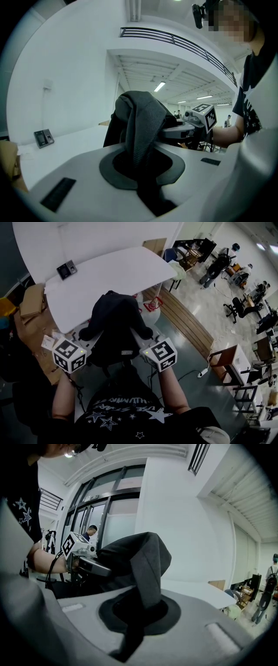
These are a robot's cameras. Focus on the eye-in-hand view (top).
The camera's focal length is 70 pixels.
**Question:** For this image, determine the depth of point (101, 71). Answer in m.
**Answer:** Looks like 1.14m.

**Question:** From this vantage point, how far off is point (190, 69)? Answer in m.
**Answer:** 1.69m from the camera.

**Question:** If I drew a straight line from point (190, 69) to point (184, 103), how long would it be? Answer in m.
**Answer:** Looks like 4.55m.

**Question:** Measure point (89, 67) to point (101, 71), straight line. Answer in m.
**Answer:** About 0.38m, straight-line.

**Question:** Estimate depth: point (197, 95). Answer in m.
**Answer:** It's 3.79m away.

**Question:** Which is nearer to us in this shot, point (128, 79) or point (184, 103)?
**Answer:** Point (128, 79) is nearer the lens.

